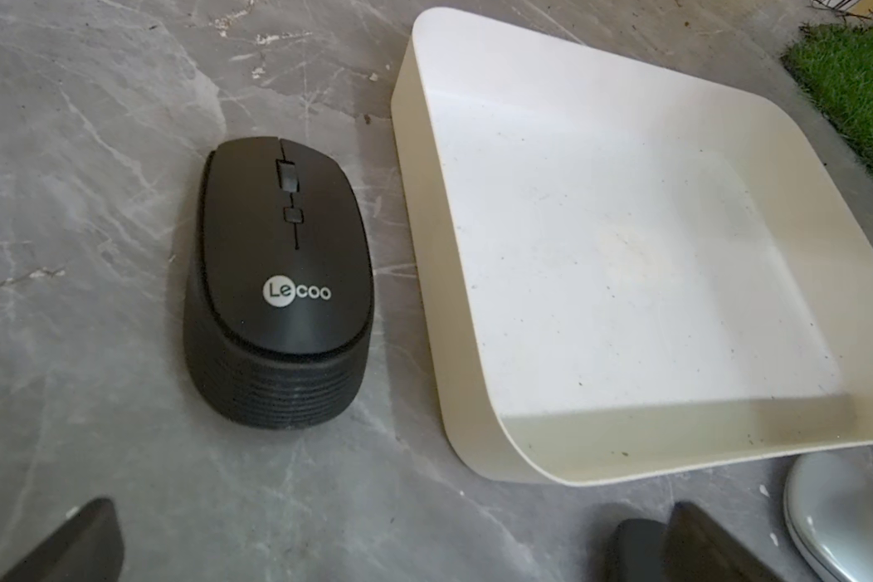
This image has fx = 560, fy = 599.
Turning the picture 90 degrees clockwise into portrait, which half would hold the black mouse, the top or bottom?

Top.

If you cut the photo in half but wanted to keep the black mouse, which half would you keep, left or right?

Left.

